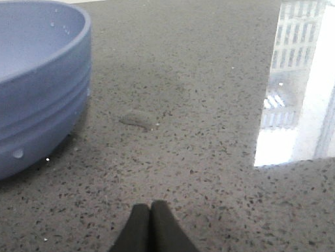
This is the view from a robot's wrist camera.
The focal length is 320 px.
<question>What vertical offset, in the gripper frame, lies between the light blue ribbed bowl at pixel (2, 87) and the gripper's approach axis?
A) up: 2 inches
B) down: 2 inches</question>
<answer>A)</answer>
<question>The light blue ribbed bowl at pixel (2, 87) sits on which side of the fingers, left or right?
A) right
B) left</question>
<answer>B)</answer>
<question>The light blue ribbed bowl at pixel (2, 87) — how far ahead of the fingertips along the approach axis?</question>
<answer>1 inch</answer>
